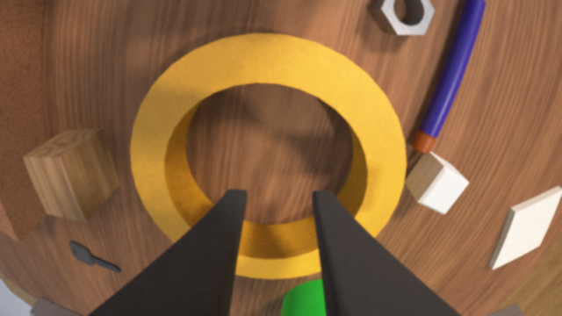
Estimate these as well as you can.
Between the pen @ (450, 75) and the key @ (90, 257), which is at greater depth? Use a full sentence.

Between the pen @ (450, 75) and the key @ (90, 257), the object deeper in the scene is the key.

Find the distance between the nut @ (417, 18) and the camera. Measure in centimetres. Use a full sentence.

The distance between the lens and the nut @ (417, 18) is 7.9 centimetres.

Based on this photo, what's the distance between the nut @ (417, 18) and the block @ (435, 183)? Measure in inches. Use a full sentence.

The Euclidean distance from the nut @ (417, 18) to the block @ (435, 183) measures 2.6 inches.

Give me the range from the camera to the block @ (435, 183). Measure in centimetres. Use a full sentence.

Relative to the camera, the block @ (435, 183) sits at a depth of 9.5 centimetres.

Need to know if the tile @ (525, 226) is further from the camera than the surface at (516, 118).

Yes

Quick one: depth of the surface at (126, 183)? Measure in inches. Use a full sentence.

The surface at (126, 183) is at a depth of 4.8 inches.

